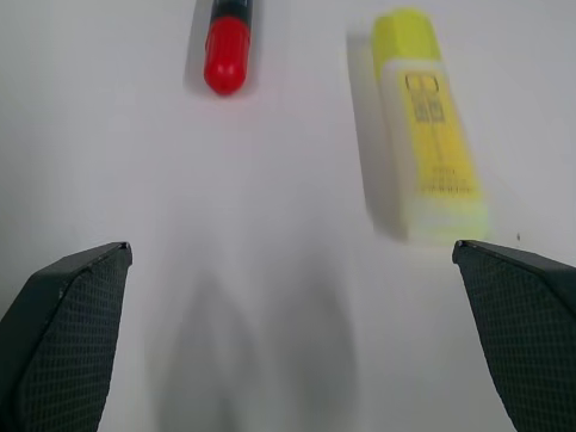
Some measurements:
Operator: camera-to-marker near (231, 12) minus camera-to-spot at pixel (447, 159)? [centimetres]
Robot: About 3.8 cm.
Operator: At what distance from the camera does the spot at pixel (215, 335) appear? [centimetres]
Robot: 13.9 cm, roughly.
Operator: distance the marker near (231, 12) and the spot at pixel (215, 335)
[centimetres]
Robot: My estimate is 13.8 cm.
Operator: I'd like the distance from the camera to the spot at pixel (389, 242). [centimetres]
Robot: The spot at pixel (389, 242) sits about 16.9 cm away.
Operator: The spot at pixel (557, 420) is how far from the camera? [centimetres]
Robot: I'd say 7.1 cm.
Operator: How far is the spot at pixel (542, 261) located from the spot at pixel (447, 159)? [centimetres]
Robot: I'd say 8.6 cm.
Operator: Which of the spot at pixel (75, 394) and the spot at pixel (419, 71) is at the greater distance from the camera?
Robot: The spot at pixel (419, 71) is further away.
